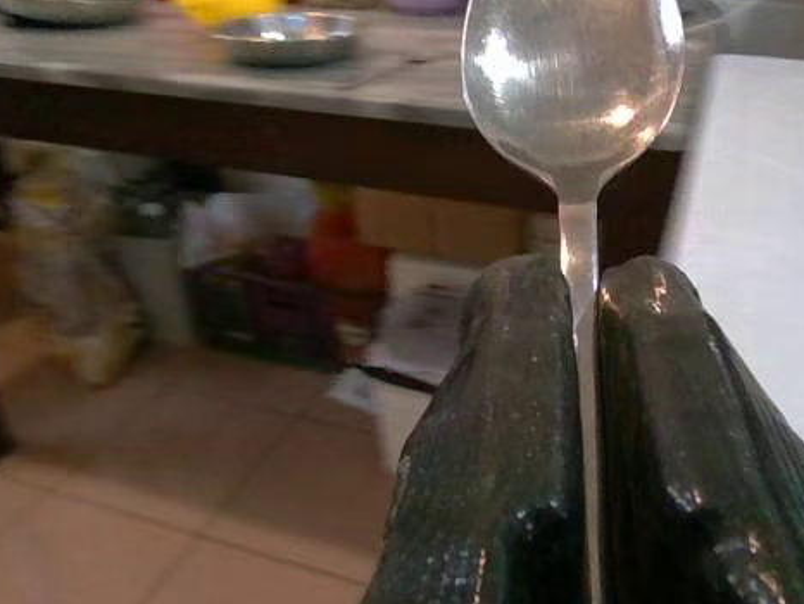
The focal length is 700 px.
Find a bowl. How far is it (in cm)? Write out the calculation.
Pixel: (307, 40)
Edge pixels: (216, 38), (354, 38)
Apparent span = 354 − 216 = 138 px
Real span ≈ 13.8 cm
Distance from the camera = focal length × real span / apparent span = 700 × 13.8 / 138 = 70.0 cm
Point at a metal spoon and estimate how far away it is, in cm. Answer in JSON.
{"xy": [571, 31], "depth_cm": 12.0}
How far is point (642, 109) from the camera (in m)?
0.12
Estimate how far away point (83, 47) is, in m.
0.78
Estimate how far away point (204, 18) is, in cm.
79.8
